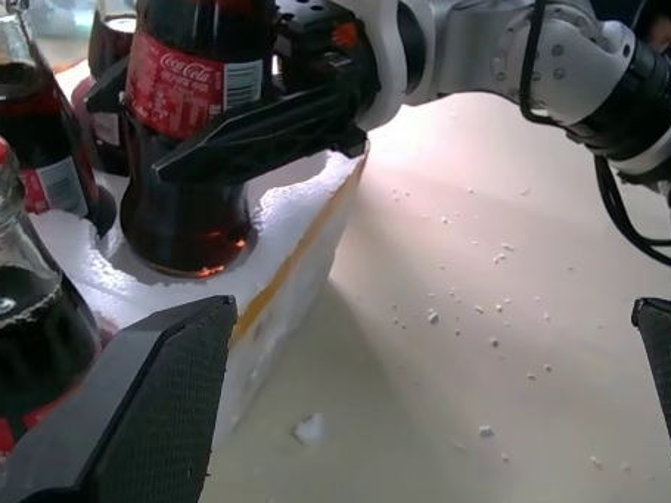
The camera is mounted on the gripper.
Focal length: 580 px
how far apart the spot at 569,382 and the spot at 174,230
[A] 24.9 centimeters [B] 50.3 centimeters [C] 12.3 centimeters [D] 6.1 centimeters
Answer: A
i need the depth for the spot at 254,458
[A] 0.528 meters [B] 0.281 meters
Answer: B
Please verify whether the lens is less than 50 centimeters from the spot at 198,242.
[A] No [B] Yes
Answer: B
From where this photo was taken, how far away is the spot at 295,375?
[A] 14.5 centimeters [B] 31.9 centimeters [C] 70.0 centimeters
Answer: B
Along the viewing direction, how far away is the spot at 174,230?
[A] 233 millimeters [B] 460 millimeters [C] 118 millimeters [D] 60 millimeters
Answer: A
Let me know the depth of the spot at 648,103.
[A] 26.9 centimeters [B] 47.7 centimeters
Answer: A
